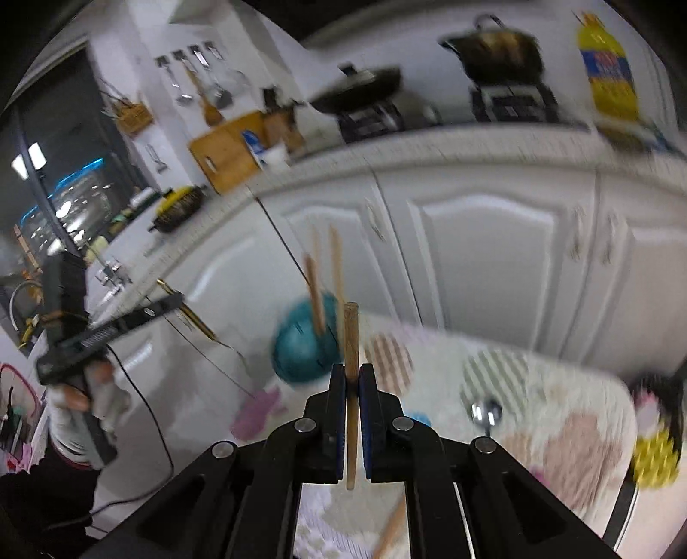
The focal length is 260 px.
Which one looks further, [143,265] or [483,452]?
[143,265]

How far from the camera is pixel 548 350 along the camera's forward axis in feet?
1.847

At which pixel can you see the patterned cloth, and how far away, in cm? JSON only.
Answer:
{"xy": [558, 430], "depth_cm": 22.0}

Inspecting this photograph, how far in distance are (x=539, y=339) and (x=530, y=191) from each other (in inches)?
16.15

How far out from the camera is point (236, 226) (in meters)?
0.751

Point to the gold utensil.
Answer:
(197, 320)

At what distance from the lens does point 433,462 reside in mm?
62

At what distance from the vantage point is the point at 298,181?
0.607 m

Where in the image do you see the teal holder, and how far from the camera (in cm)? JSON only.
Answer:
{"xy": [296, 352], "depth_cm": 36.9}

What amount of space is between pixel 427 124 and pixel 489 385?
52.1cm

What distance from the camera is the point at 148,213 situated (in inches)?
35.80

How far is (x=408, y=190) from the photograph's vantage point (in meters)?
0.497

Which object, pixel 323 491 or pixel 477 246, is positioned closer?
pixel 323 491

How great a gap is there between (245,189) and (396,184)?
48.3 cm

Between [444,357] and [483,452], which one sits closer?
[483,452]

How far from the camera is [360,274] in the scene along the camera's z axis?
0.808 meters

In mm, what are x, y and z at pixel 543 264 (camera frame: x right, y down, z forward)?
(398, -82, 421)

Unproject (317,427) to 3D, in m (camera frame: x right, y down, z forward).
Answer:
(-0.010, 0.040, 0.081)

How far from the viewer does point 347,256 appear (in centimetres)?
77.5

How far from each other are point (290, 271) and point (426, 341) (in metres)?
0.669

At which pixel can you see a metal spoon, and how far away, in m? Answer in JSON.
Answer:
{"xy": [485, 413], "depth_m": 0.274}

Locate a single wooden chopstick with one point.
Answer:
(351, 339)
